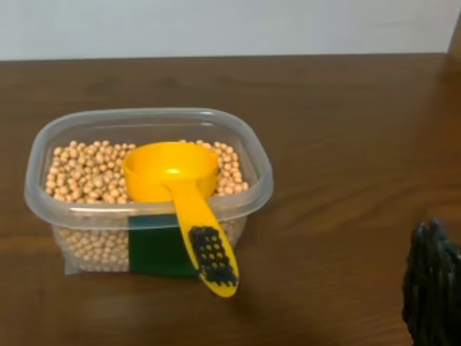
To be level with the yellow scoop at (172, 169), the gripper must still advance 21 cm.
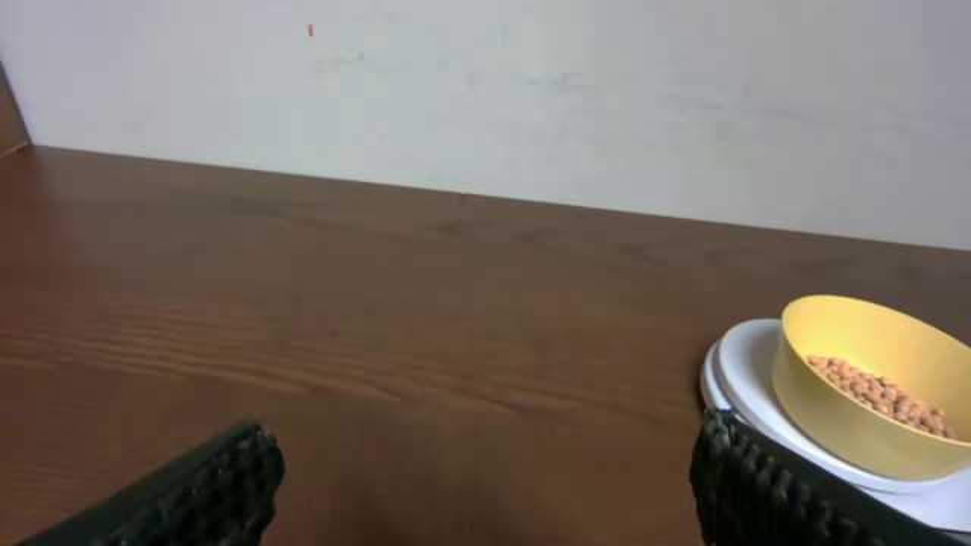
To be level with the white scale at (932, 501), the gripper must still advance 12 cm.
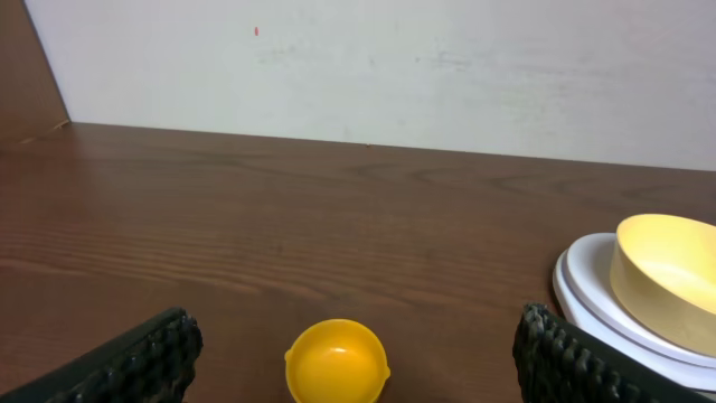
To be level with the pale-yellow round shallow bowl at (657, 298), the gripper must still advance 12 cm.
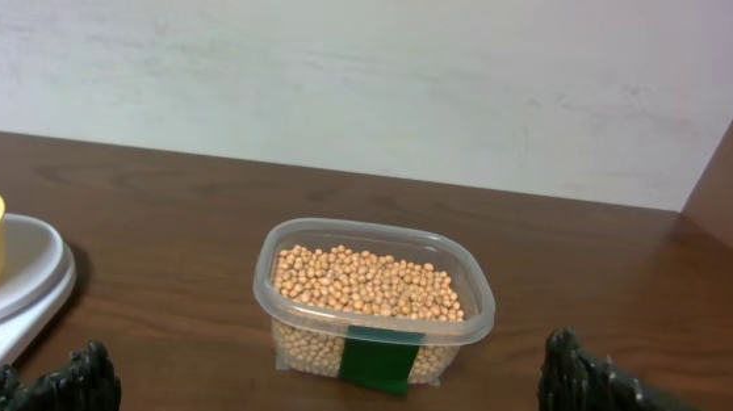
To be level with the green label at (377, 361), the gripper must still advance 14 cm.
